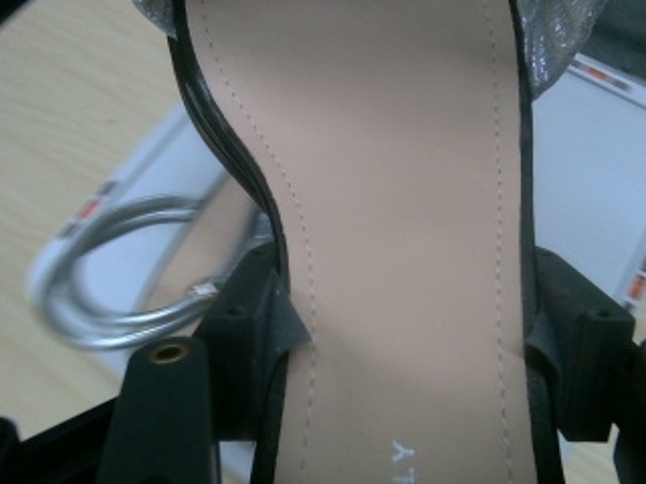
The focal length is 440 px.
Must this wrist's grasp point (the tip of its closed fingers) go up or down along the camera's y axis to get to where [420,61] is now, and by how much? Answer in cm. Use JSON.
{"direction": "up", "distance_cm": 4.4}

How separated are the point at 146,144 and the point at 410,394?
1.360ft

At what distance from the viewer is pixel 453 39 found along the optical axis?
0.294ft

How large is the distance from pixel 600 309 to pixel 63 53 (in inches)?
22.29

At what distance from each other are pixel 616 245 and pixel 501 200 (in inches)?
13.69

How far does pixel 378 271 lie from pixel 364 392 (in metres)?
0.023

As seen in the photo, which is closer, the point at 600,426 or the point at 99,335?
the point at 600,426

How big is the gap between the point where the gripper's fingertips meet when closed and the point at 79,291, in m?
0.360

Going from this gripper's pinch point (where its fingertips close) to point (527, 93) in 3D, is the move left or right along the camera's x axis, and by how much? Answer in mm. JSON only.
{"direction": "right", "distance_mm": 25}

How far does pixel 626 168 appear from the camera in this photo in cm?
37.8

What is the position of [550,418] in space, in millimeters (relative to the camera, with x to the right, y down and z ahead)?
(39, 31, 73)

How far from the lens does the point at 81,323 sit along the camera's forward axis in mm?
377

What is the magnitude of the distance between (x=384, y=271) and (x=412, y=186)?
1.8 cm

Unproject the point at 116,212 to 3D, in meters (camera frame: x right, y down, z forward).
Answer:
(-0.186, -0.026, 0.410)

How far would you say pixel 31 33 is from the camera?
49.7 cm

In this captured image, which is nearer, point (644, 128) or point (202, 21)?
point (202, 21)

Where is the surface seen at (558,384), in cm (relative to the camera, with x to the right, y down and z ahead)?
(4.0, 2.4, 7.1)

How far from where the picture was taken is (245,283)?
81 millimetres

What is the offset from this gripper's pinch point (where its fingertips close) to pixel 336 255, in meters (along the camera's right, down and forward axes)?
(-0.014, -0.004, -0.024)

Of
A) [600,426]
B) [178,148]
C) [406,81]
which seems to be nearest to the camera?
[600,426]

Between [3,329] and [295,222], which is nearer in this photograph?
[295,222]

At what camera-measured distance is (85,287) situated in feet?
1.285

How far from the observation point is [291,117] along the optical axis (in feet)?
0.300

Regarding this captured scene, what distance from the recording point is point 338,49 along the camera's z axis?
92 millimetres

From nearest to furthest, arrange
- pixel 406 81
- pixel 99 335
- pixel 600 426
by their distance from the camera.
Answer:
pixel 600 426
pixel 406 81
pixel 99 335

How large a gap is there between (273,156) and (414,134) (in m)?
0.029

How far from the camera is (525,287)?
0.268 ft
